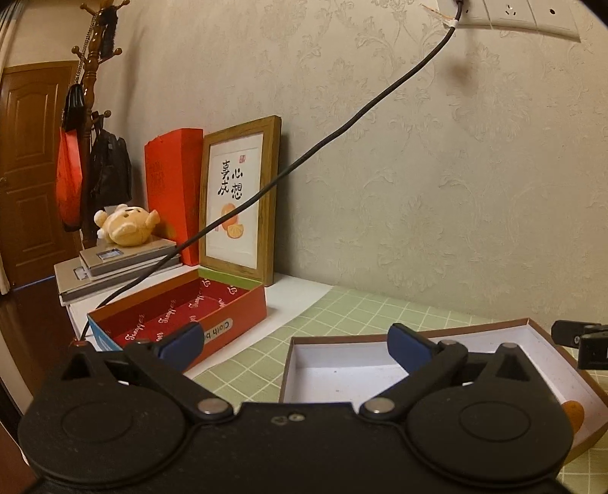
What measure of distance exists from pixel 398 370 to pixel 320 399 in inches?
3.98

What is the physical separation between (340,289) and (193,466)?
1.624 ft

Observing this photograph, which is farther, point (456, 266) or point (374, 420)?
point (456, 266)

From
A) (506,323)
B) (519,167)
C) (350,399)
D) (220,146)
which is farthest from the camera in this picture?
(220,146)

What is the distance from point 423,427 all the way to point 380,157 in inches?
18.49

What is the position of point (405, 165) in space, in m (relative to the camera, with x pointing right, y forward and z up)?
(0.179, 0.432, 0.154)

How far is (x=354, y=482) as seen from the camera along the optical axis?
38mm

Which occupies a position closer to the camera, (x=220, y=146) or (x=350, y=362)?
(x=350, y=362)

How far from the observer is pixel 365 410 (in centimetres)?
5.9

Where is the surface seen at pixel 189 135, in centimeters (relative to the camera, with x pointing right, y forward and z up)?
(-27.8, 64.5, 31.4)

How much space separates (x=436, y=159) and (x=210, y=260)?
1.829 ft

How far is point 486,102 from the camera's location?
1.033ft

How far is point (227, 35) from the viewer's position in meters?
0.574

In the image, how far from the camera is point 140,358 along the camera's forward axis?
0.079 meters

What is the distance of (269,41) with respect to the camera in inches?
19.97

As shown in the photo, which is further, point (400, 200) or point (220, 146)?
point (220, 146)

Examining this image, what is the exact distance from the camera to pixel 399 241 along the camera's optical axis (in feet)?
1.555

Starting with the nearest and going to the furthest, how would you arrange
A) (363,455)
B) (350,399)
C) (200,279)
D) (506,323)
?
(363,455)
(350,399)
(506,323)
(200,279)

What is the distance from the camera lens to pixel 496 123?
0.317 metres

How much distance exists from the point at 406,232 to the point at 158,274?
1.945ft

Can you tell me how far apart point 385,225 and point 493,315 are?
0.834 ft

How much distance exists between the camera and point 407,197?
445mm

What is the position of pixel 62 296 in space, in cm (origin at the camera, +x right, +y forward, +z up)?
(-55.4, 49.2, -9.0)
